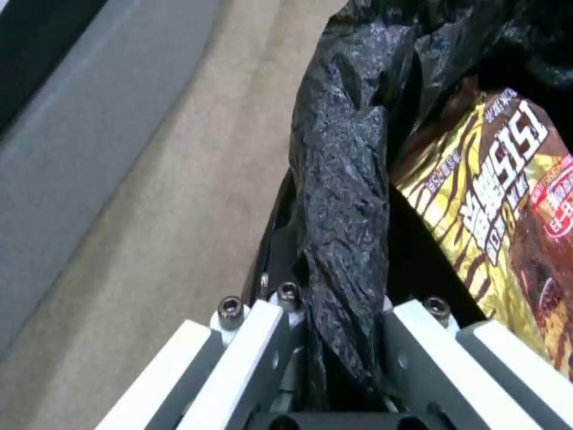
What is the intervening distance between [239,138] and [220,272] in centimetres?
21.1

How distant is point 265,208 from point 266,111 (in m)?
0.18

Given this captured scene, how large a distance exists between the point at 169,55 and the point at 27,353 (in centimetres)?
40.8

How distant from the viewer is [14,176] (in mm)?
332

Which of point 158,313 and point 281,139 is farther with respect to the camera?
point 281,139

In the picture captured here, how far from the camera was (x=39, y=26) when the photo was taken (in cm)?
30.1

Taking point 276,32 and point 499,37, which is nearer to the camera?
point 499,37

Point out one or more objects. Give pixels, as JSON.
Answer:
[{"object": "gold-brown snack packet", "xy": [495, 208]}, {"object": "crinkled black bag", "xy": [343, 178]}]

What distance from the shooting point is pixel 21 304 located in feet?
1.30

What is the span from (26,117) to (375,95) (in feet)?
1.29

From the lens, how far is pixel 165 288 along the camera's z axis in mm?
443

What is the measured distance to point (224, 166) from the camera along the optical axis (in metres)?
0.54

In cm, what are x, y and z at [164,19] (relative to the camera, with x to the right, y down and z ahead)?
(-20.7, -24.9, 48.7)

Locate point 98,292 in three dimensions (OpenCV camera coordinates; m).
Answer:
(-0.288, 0.086, 0.438)

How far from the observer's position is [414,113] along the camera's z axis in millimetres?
142

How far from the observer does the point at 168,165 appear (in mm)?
533

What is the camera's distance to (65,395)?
0.38m

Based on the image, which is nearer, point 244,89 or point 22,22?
point 22,22
